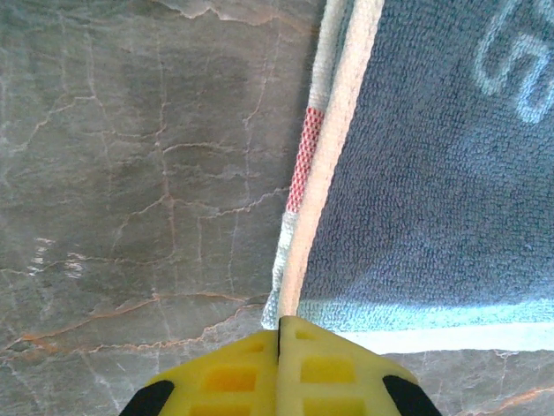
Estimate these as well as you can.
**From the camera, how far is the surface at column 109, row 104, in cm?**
8.4 cm or so.

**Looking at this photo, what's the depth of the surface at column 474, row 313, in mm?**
Depth: 123 mm.

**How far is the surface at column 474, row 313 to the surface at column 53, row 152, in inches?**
I'd say 5.5 in.

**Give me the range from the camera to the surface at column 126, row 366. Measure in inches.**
Roughly 4.2 in.

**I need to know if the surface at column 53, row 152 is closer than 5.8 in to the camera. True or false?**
true

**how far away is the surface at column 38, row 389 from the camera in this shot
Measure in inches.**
That's 4.0 in.

